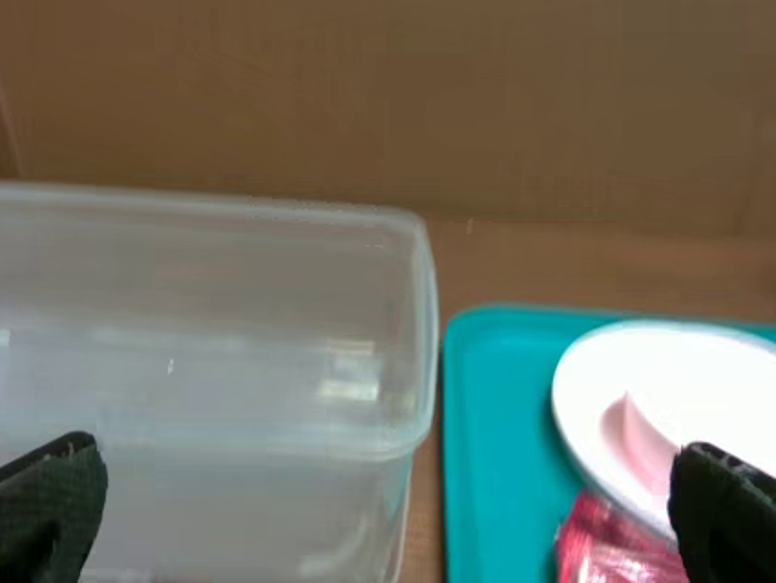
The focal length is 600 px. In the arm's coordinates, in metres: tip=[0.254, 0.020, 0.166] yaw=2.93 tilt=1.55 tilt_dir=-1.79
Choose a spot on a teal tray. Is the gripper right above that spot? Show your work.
Teal tray: pixel (517, 481)
Spot straight below the gripper: below the picture
Gap right in the picture ≈ 0.083 m
Gap up in the picture ≈ 0.157 m
Picture right, in the arm's axes = (cos(yaw), sin(yaw)) = (cos(2.93), sin(2.93)) = (-0.978, 0.210)
Picture up, in the arm's axes = (-sin(yaw), cos(yaw)) = (-0.210, -0.978)
Move = gap right · picture right + gap up · picture up = 0.083 · (-0.978, 0.210) + 0.157 · (-0.210, -0.978) = (-0.114, -0.136) m
Target = tip + move = (0.254, 0.020) + (-0.114, -0.136) = (0.140, -0.116) m
Distance to move = √((-0.114)² + (-0.136)²) = 0.177 m
Lined up (within 0.02 m)? 0.177 ≥ 0.02, so no
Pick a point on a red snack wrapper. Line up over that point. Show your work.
Red snack wrapper: pixel (610, 552)
Spot straight below the gripper: below the picture
Gap right in the picture ≈ 0.111 m
Gap up in the picture ≈ 0.102 m
Picture right, in the arm's axes = (cos(yaw), sin(yaw)) = (cos(2.93), sin(2.93)) = (-0.978, 0.210)
Picture up, in the arm's axes = (-sin(yaw), cos(yaw)) = (-0.210, -0.978)
Move = gap right · picture right + gap up · picture up = 0.111 · (-0.978, 0.210) + 0.102 · (-0.210, -0.978) = (-0.130, -0.076) m
Target = tip + move = (0.254, 0.020) + (-0.130, -0.076) = (0.124, -0.056) m
Distance to move = √((-0.130)² + (-0.076)²) = 0.151 m
Lined up before moving (within 0.02 m)? 0.151 ≥ 0.02, so no
